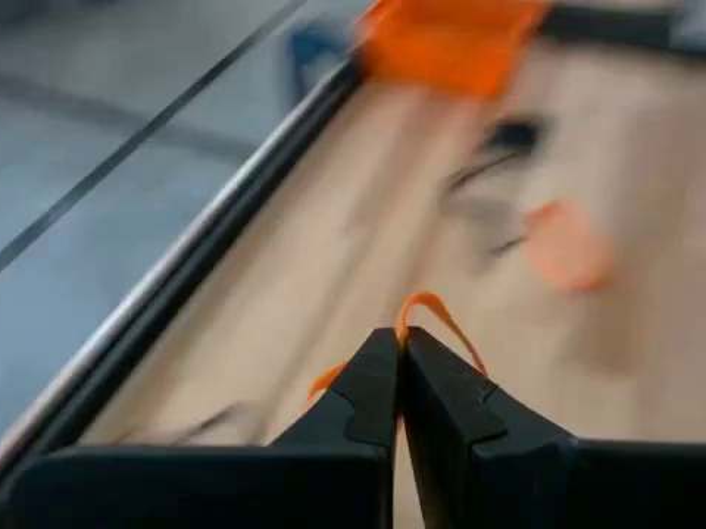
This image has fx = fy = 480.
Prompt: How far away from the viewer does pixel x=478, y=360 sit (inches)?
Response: 11.1 in.

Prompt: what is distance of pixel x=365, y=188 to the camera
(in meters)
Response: 0.385 m.

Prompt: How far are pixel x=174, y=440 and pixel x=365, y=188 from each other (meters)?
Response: 0.227 m.

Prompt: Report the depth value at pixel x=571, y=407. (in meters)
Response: 0.261 m.

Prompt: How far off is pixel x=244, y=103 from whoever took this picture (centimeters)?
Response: 206.7 cm.

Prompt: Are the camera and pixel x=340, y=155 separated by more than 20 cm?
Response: Yes.

